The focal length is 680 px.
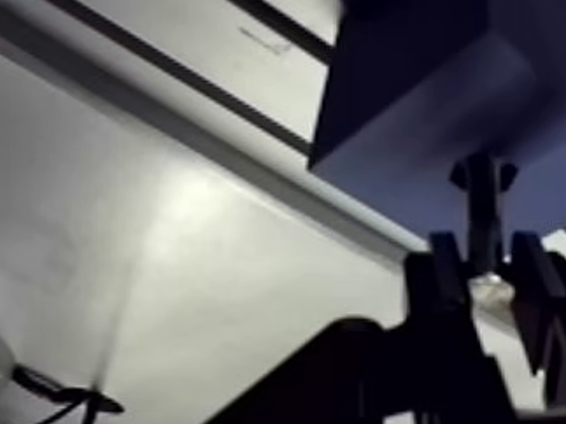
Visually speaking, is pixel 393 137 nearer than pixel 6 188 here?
Yes

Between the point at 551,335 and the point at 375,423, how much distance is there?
41 mm

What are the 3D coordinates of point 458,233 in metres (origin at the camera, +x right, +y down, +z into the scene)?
(0.056, 0.007, 0.210)

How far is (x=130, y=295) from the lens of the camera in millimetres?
420

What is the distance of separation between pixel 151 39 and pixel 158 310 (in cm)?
21.7

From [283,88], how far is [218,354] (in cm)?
25.4

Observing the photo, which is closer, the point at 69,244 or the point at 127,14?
the point at 127,14

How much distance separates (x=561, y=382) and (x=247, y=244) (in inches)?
9.26

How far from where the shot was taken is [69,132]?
0.299m

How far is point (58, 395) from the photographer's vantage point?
610mm

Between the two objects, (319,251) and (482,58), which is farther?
(319,251)

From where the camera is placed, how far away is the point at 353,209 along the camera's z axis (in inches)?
12.97

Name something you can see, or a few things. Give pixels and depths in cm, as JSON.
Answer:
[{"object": "blue block", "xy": [477, 51], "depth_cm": 15.3}, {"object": "counter", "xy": [114, 207], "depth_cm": 34.3}, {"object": "bolt", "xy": [484, 216], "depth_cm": 17.5}]

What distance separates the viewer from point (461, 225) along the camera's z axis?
0.680 feet

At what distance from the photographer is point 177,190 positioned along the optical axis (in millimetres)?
322

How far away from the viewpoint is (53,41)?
273 mm

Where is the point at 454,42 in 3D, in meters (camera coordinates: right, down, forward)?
(0.042, -0.042, 0.160)

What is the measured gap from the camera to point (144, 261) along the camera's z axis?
0.383 m
